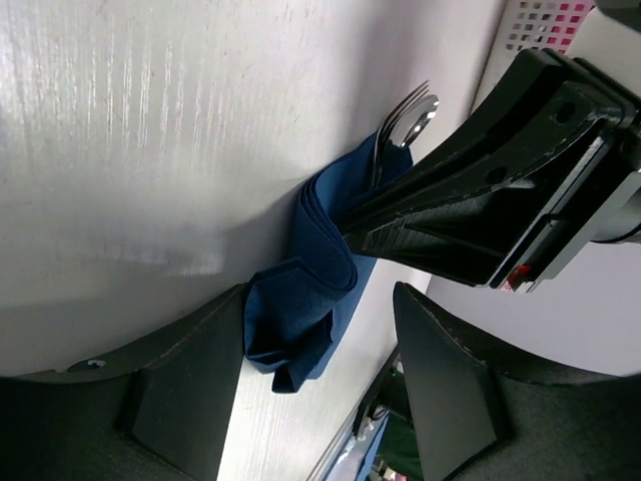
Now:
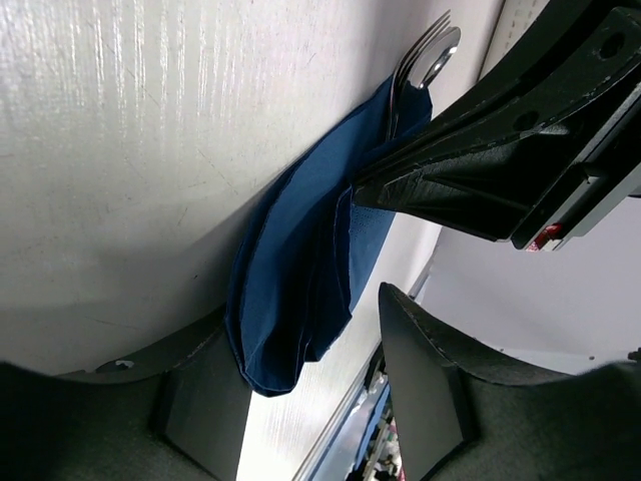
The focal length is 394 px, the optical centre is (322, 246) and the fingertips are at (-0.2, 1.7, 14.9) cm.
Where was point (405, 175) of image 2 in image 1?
[387, 224]
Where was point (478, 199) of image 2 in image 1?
[456, 247]
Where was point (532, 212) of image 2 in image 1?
[507, 260]
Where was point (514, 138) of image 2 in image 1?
[486, 191]
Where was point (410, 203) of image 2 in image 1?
[392, 250]
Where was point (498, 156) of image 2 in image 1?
[472, 207]
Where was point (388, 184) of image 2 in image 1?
[371, 232]
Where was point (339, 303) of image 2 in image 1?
[320, 327]
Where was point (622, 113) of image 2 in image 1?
[579, 170]
